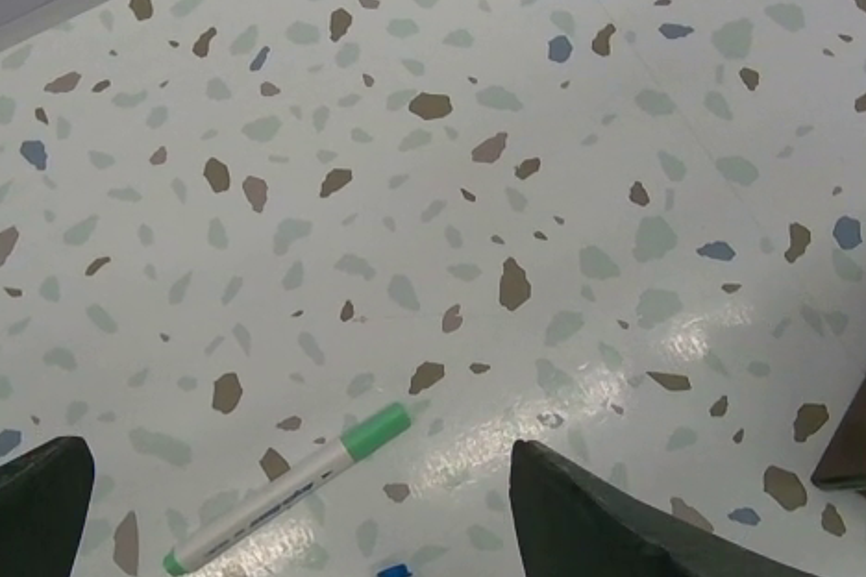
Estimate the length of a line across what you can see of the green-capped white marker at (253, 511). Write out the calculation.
Actual span ≈ 12.2 cm
Opposite edges: (168, 569), (406, 410)
Apparent span = √((406 − 168)² + (569 − 410)²) = 286 px
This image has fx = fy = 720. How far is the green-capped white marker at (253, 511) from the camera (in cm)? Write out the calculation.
Distance = focal length × actual span / apparent span = 720 × 12.2 / 286 = 30.7 cm
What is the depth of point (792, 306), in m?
0.312
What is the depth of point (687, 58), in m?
0.351
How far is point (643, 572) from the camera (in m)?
0.086
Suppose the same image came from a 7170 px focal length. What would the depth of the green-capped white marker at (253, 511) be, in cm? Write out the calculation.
Distance = focal length × actual span / apparent span = 7170 × 12.2 / 286 = 305.9 cm
